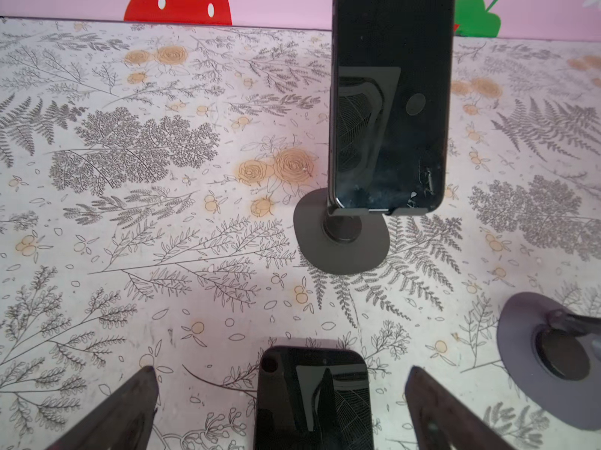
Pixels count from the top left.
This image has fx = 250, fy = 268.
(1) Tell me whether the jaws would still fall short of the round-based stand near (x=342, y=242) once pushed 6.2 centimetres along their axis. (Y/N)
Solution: Y
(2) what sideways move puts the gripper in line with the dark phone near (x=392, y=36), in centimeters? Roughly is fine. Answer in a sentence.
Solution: It's 6 centimetres right.
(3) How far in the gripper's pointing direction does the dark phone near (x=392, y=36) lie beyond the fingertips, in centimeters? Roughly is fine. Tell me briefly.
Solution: Estimated 11 centimetres.
